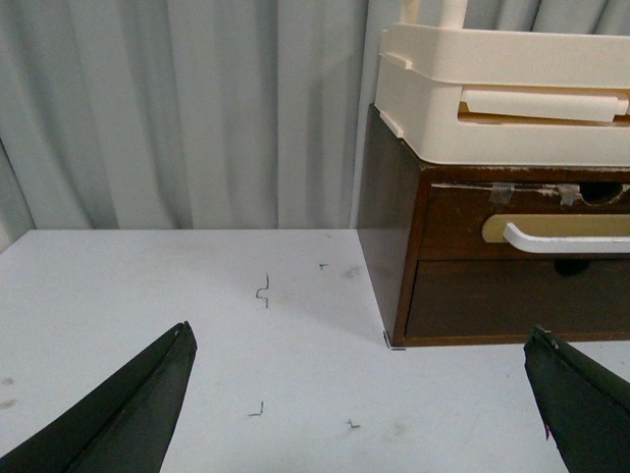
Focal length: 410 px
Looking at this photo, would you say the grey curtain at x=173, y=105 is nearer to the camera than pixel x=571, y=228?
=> No
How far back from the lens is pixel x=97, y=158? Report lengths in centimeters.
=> 61.5
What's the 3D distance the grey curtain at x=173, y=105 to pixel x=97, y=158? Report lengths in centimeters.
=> 15.0
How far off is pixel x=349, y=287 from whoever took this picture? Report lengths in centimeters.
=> 55.2
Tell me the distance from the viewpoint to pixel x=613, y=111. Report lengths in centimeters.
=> 33.0
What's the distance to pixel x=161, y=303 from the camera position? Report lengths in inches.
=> 20.4
